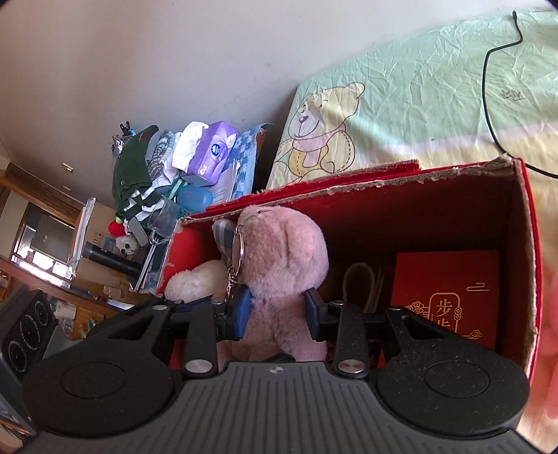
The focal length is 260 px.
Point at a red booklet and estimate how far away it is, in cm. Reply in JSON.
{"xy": [442, 292], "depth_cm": 14.2}
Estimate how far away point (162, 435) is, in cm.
3.3
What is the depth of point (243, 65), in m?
0.495
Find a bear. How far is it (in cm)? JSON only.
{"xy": [283, 250], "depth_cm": 12.5}
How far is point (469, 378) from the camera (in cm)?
4.3
